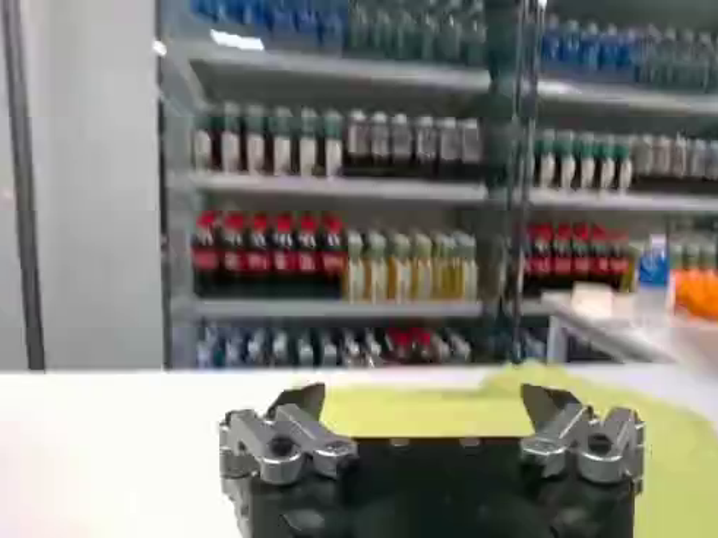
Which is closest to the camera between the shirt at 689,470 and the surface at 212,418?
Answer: the shirt at 689,470
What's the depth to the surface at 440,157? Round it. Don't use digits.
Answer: five feet
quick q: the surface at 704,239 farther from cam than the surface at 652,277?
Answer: yes
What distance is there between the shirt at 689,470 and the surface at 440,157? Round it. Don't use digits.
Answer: four feet
